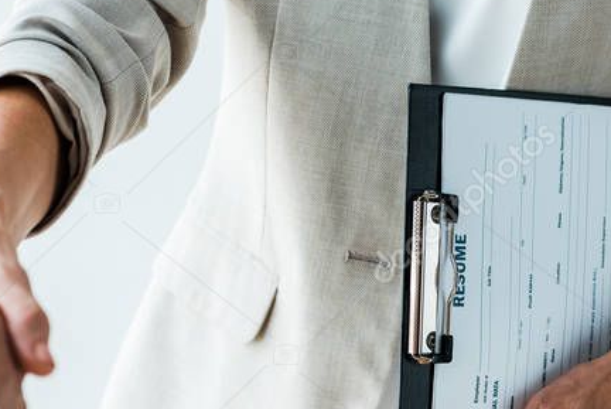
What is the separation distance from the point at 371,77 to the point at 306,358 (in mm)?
206

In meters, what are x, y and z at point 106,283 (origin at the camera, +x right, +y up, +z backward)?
(-0.30, -0.12, -1.95)

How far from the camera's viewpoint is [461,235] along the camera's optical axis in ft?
2.59

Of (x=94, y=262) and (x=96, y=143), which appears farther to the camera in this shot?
(x=94, y=262)

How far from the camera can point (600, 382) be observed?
0.81 metres

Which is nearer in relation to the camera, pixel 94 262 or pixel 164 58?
pixel 164 58

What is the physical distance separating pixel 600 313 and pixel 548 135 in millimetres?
133

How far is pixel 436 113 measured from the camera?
0.77 m

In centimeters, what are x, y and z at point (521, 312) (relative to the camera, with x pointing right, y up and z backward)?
(14, -7, -82)

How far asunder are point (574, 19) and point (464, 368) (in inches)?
10.5

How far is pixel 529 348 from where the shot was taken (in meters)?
0.82

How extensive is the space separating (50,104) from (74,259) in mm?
1249

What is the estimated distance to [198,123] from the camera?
6.30 ft

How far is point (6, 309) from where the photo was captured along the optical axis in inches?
22.1

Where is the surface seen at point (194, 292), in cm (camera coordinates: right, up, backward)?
(-9, -7, -100)

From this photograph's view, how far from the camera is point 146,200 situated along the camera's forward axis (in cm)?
193

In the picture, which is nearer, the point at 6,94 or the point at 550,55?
the point at 6,94

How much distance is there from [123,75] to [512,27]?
0.93 ft

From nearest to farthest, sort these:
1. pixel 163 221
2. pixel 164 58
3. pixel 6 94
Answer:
pixel 6 94
pixel 164 58
pixel 163 221

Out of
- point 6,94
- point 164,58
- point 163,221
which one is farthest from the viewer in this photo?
point 163,221

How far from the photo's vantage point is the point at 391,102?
91 cm

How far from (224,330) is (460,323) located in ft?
0.81

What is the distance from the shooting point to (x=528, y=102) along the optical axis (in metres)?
0.80
